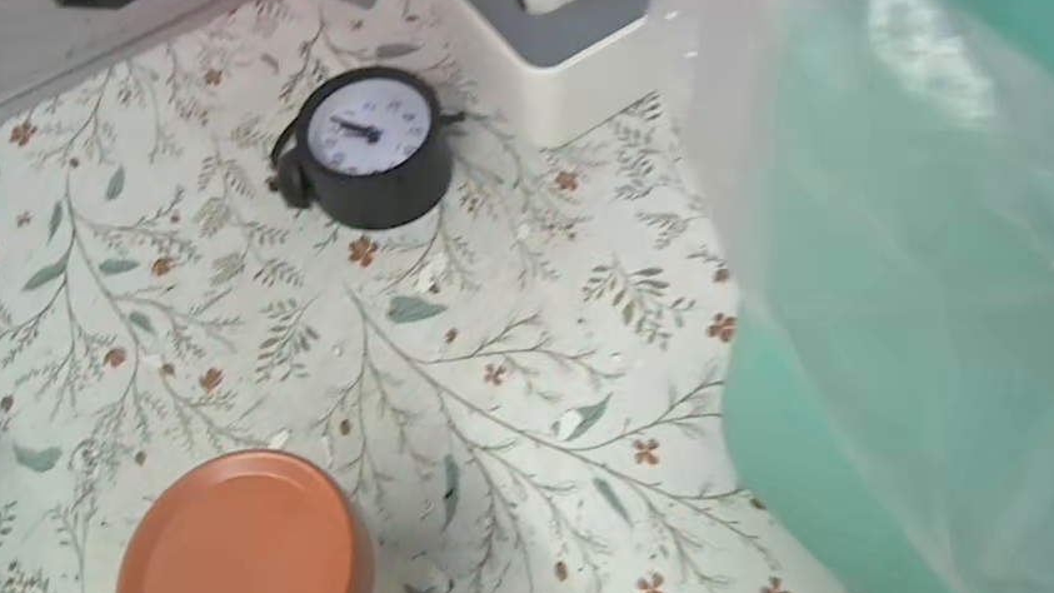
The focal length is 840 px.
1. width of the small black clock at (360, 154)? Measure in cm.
Approx. 9.6 centimetres
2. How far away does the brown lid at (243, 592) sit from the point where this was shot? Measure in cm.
Approx. 28.0 centimetres
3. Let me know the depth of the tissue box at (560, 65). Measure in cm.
Approx. 47.6 centimetres
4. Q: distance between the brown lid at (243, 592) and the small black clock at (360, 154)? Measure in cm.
Approx. 25.9 centimetres
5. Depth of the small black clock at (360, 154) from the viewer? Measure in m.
Approx. 0.477 metres
